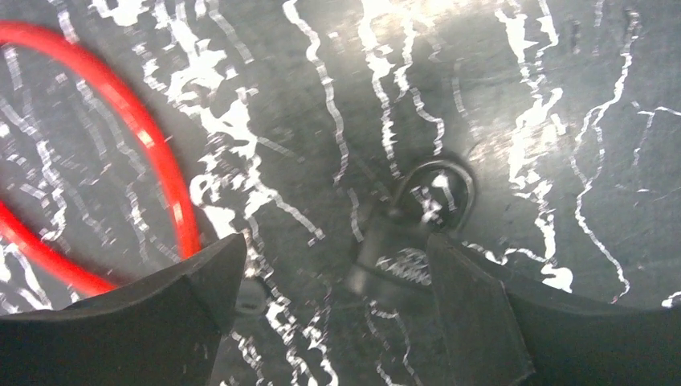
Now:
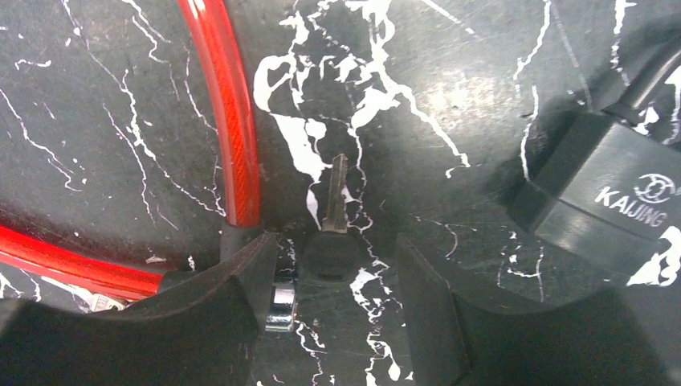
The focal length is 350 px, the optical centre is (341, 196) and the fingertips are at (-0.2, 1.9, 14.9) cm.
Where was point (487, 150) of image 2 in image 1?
[331, 228]
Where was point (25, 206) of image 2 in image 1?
[85, 255]
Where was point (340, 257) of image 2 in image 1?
[253, 294]
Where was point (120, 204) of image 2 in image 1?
[130, 256]
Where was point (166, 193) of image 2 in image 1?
[152, 250]
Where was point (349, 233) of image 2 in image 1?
[257, 280]
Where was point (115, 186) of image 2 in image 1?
[126, 245]
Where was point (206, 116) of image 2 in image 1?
[170, 207]
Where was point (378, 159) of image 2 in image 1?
[267, 232]
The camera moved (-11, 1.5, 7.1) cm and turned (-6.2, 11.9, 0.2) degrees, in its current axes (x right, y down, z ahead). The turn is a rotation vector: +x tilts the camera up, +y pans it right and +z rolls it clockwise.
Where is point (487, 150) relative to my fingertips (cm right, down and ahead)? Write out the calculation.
Same point in image 1: (331, 228)
Lens distortion: small
With the camera's turn undone = (331, 228) rotated by (6.2, -11.9, -0.2) degrees = (257, 190)
Shift in x = 257 − 487 = -230 px
Pixels from centre = 257 − 341 = -84 px
Depth = (focal length × move right − pixels from centre × move ahead) ÷ shift = (350 × (-11) − (-84) × 7.1) ÷ (-230) = (-3850 − (-596.4)) ÷ (-230) = -3253.6 ÷ (-230) = 14.1 cm
Right of the camera = (x − centre x) × depth ÷ focal length = (487 − 341) × 14.1 ÷ 350 = 5.9 cm
Down from the camera = (y − centre y) × depth ÷ focal length = (150 − 196) × 14.1 ÷ 350 = -1.9 cm
From the fingertips = (right, down, depth) − fingertips = (5.9, -1.9, 14.1) − (-0.2, 1.9, 14.9) = (6.1, -3.8, -0.8) cm
Would closing now pinch that exact spot? no
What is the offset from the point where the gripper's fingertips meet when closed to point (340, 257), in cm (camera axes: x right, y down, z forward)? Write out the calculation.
Same point in image 1: (253, 294)
Lens distortion: small
With the camera's turn undone = (253, 294) rotated by (6.2, -11.9, -0.2) degrees = (174, 260)
Shift in x = 174 − 340 = -166 px
Pixels from centre = 174 − 341 = -167 px
Depth = (focal length × move right − pixels from centre × move ahead) ÷ shift = (350 × (-11) − (-167) × 7.1) ÷ (-166) = (-3850 − (-1185.7)) ÷ (-166) = -2664.3 ÷ (-166) = 16.1 cm
Right of the camera = (x − centre x) × depth ÷ focal length = (340 − 341) × 16.1 ÷ 350 = 0.0 cm
Down from the camera = (y − centre y) × depth ÷ focal length = (257 − 196) × 16.1 ÷ 350 = 2.8 cm
From the fingertips = (right, down, depth) − fingertips = (0.0, 2.8, 16.1) − (-0.2, 1.9, 14.9) = (0.2, 0.9, 1.2) cm
Would closing now pinch that exact spot? maybe
